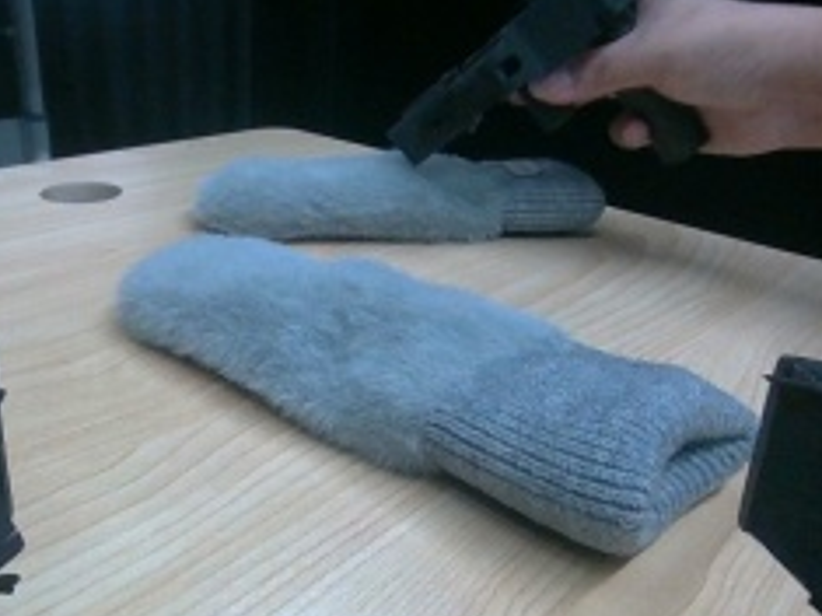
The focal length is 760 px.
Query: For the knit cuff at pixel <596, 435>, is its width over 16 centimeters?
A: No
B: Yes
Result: A: No
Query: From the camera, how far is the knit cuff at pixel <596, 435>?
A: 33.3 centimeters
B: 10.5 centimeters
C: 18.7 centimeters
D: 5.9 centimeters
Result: C: 18.7 centimeters
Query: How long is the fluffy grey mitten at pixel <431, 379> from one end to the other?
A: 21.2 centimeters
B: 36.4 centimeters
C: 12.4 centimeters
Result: A: 21.2 centimeters
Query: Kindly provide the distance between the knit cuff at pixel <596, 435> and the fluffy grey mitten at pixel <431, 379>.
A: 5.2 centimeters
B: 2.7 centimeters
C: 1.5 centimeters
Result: A: 5.2 centimeters
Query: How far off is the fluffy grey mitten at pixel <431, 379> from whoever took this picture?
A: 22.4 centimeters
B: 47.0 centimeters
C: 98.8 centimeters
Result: A: 22.4 centimeters
